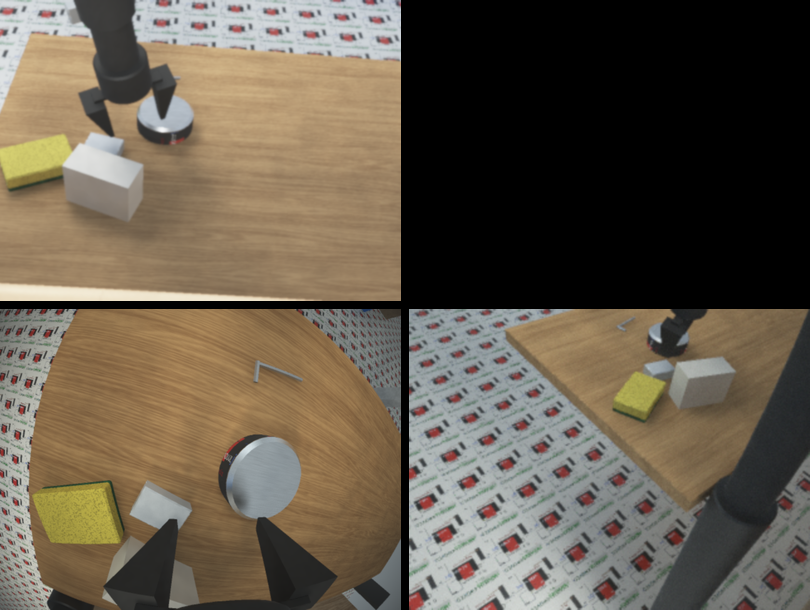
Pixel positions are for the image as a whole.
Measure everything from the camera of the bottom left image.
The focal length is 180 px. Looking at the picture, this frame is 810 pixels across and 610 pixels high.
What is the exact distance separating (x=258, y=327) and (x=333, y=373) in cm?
12.9

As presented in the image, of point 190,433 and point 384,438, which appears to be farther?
point 384,438

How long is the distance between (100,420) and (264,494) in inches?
6.75

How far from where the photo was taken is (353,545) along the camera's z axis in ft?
0.966

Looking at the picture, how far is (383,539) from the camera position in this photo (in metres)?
0.369

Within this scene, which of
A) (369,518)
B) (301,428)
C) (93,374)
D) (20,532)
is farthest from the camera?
(20,532)

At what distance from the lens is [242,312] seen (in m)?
0.152

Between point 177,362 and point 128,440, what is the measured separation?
0.088 m

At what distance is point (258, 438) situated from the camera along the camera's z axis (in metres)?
0.157

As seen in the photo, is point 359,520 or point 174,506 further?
point 359,520

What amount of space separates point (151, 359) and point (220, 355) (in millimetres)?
68

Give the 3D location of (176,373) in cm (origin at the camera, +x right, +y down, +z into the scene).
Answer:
(-2.3, -8.1, 15.8)

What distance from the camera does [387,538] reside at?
38.1 centimetres

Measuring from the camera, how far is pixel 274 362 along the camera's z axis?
171 millimetres

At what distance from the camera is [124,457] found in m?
0.166

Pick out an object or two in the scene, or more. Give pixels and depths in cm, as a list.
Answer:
- block (160, 506): 16.2 cm
- sponge (80, 513): 14.3 cm
- hex key (273, 369): 16.8 cm
- can (259, 476): 15.7 cm

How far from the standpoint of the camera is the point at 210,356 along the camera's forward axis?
0.159 meters

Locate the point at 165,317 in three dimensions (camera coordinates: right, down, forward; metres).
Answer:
(-0.036, -0.143, 0.142)
